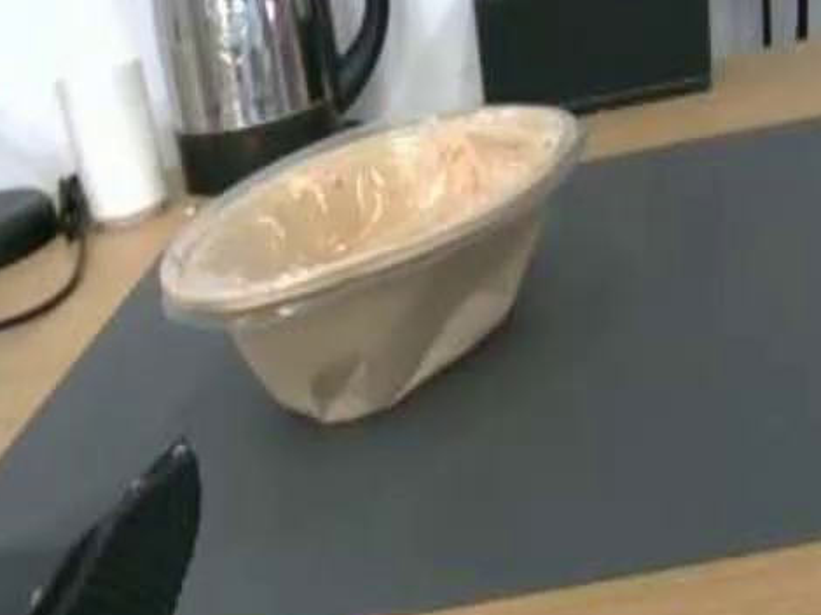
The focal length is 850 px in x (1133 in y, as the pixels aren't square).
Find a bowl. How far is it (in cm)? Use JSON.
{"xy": [381, 250], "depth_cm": 30.9}
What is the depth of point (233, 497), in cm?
33.5
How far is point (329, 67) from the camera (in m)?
0.762
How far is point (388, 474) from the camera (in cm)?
32.7
